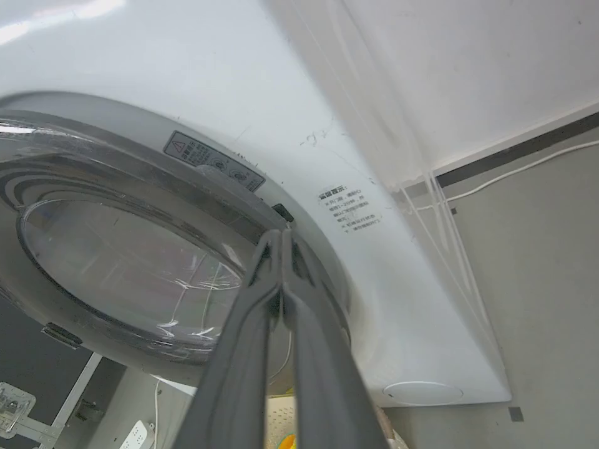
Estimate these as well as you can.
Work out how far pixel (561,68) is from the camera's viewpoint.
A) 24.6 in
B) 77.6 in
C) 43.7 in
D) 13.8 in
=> A
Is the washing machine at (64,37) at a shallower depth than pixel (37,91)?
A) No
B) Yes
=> B
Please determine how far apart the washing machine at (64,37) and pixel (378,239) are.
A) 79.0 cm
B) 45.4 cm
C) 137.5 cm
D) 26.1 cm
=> D
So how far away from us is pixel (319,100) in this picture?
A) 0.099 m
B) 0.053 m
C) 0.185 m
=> C
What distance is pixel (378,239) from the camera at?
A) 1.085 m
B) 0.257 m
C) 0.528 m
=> B
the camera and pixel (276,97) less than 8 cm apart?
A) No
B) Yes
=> A
